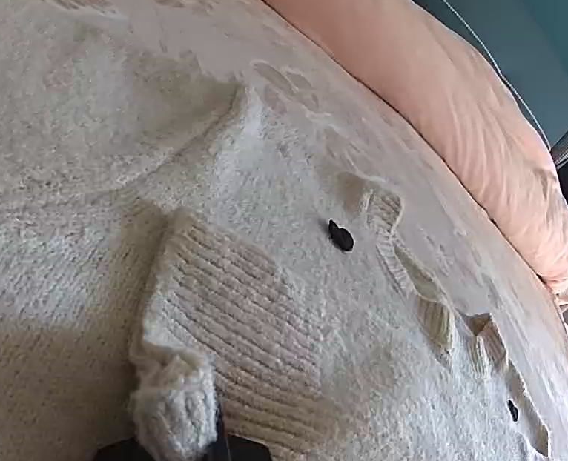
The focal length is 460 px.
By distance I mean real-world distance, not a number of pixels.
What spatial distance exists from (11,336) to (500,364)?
348 mm

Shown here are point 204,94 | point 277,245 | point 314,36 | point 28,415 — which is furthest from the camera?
point 314,36

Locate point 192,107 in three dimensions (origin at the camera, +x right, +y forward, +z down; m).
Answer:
(-0.039, 0.199, -0.056)

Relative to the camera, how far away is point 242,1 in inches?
20.36

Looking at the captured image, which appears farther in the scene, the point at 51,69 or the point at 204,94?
the point at 204,94

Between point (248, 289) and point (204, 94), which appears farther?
point (204, 94)

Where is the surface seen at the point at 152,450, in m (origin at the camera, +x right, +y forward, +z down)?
(-0.026, 0.084, 0.046)

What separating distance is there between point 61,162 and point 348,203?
0.173 metres

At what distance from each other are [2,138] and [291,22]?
623 millimetres

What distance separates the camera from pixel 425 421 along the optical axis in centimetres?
18.6

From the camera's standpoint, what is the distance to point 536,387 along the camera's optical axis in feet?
1.606

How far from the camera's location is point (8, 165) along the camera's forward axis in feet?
0.377

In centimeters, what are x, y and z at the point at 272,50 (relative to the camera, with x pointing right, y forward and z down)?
(-0.4, 43.2, -17.9)

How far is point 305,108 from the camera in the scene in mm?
374

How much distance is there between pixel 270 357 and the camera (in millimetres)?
135

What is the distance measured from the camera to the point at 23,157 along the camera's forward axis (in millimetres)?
121

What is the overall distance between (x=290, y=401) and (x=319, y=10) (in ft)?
2.156

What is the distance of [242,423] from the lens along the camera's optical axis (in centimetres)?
11.4

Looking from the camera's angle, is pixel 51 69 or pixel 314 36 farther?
pixel 314 36

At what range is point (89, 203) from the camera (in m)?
0.128

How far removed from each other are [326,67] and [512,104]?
92.0 centimetres

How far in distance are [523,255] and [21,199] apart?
1299 mm

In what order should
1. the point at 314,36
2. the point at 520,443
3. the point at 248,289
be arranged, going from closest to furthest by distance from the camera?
the point at 248,289 < the point at 520,443 < the point at 314,36
